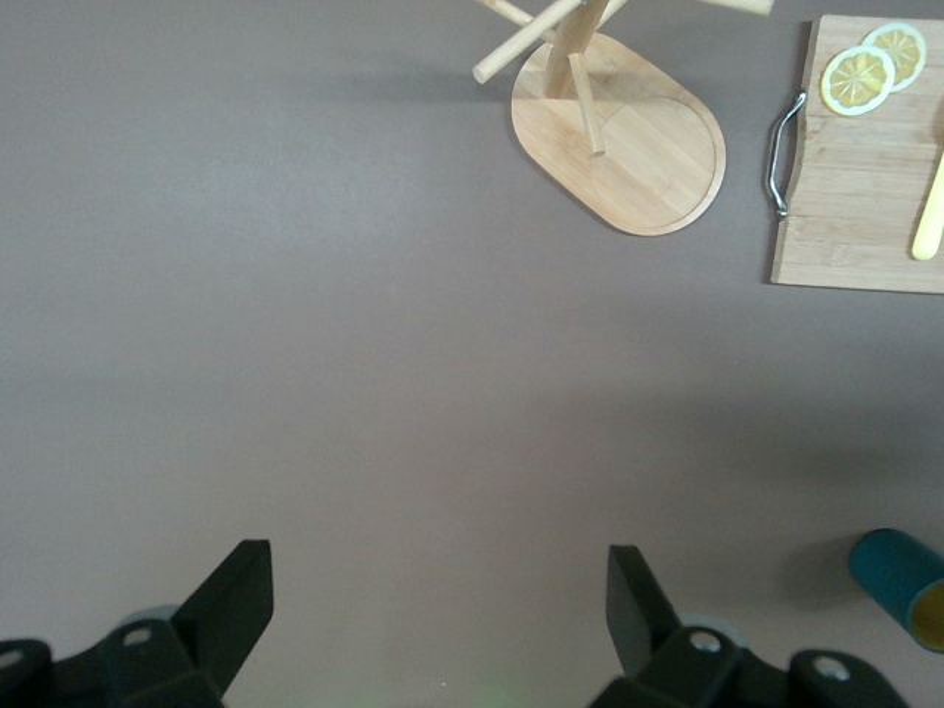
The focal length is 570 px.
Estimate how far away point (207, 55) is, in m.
0.543
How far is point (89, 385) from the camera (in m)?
0.613
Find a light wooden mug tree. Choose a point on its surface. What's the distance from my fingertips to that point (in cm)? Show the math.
Where the fingertips would meet: pixel (440, 576), depth ≈ 16.4 cm
Light wooden mug tree: pixel (627, 140), depth ≈ 54.1 cm
Ahead = object depth − fingertip depth = 54.1 − 16.4 = 37.7 cm
Right of the fingertips ≈ 15.4 cm
Down from the fingertips ≈ -27.1 cm
Distance = √(ahead² + right² + down²) = √(37.7² + 15.4² + (-27.1)²) = 48.9 cm
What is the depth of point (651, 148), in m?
0.541
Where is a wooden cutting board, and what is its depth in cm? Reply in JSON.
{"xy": [863, 168], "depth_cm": 52.9}
